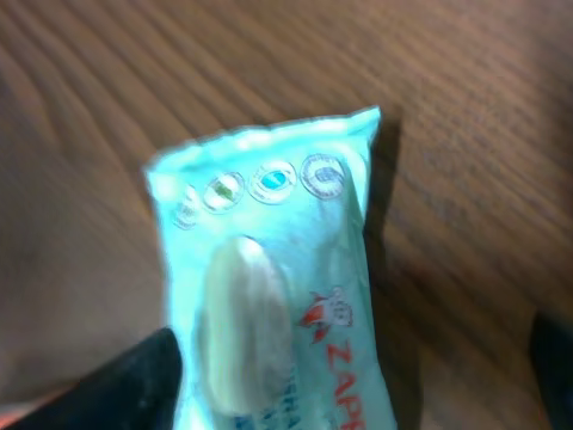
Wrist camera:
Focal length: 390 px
To center on the teal packet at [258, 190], the arm must translate left.
The estimated depth of the teal packet from the camera is four inches.
